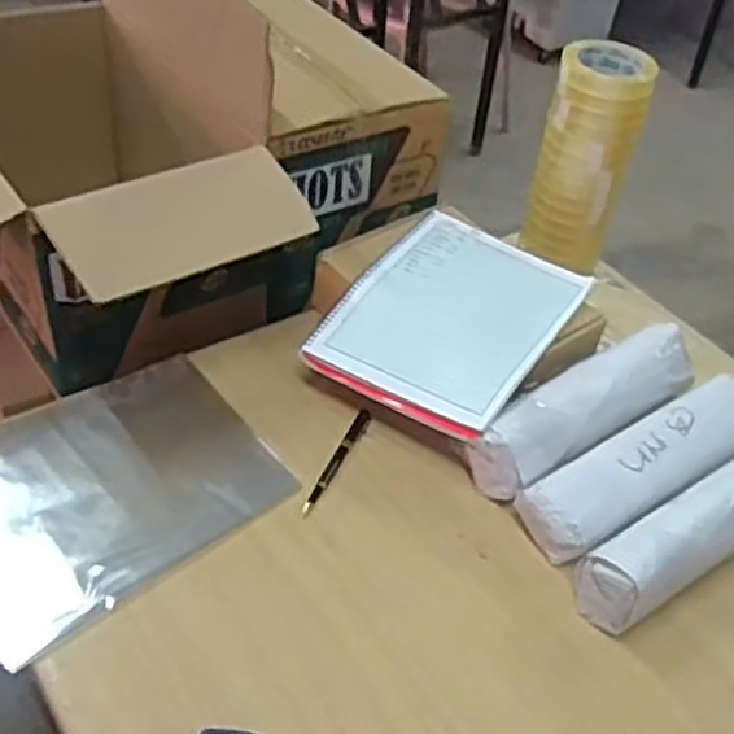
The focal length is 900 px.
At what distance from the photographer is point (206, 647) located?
0.796m

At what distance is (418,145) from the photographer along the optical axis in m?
1.269

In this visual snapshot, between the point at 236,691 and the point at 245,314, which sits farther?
the point at 245,314

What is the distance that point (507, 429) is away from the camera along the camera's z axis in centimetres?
92.3

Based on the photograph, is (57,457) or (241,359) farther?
(241,359)

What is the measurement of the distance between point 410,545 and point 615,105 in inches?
23.33

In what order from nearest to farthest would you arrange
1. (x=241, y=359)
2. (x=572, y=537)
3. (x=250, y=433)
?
(x=572, y=537) < (x=250, y=433) < (x=241, y=359)

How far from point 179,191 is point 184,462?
30.1 centimetres

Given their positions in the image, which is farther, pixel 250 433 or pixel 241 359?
pixel 241 359

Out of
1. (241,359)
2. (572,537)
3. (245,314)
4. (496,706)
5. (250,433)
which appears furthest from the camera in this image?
(245,314)

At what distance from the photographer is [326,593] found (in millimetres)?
849

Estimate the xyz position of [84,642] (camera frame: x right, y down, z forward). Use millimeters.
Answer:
(-247, 241, 790)

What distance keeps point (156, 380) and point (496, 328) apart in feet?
1.422

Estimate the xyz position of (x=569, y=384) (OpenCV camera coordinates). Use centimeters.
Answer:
(22.7, 2.0, 100.0)

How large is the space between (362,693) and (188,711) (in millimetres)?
148

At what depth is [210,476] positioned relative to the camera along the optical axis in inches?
37.40

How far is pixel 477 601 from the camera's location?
850 millimetres

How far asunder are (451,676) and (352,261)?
0.553m

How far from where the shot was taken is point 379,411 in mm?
1032

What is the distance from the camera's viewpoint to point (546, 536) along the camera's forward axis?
88.6 centimetres

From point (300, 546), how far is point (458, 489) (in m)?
0.183

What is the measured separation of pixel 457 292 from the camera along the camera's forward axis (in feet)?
3.549

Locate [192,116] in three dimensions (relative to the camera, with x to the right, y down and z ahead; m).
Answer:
(-0.237, -0.341, 1.244)
